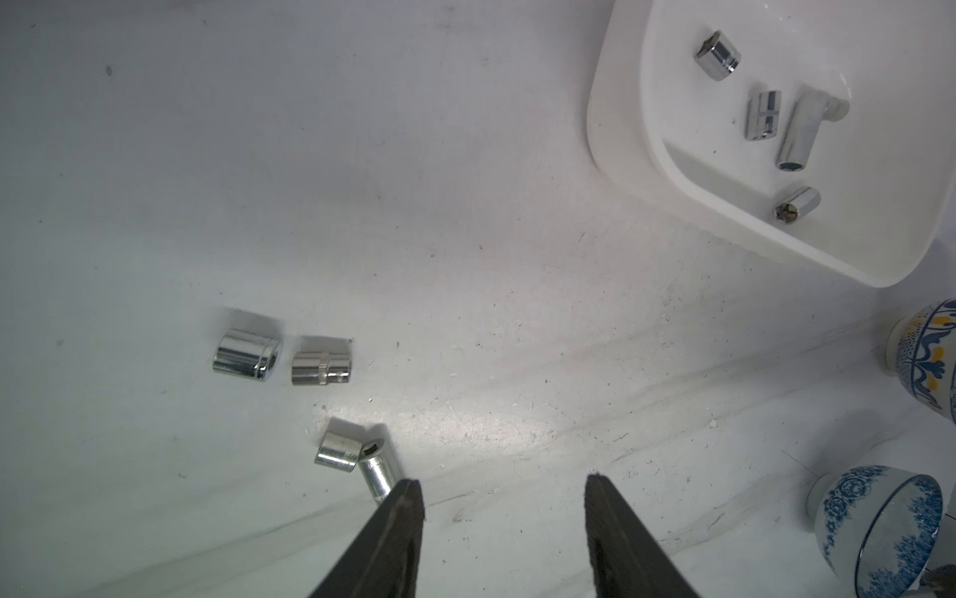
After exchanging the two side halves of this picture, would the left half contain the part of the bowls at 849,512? yes
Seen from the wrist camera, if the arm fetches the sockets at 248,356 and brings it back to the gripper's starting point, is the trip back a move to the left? no
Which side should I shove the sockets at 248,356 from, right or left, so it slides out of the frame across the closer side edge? right
